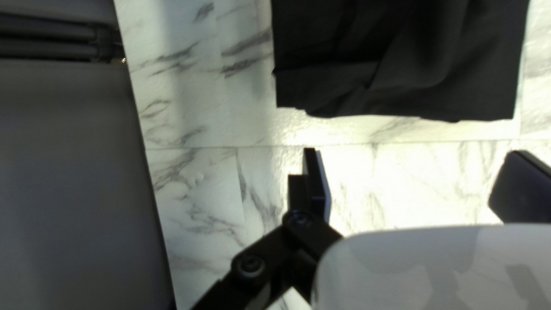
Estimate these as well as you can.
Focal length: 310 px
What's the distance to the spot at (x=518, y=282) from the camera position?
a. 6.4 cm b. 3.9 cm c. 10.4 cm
a
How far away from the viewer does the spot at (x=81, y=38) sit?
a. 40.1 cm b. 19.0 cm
a
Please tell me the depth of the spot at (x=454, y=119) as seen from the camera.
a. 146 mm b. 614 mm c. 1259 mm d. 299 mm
d
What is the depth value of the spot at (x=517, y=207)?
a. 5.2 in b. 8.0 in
a
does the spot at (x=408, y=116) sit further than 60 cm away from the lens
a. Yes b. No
b
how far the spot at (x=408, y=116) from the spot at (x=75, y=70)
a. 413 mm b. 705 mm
a
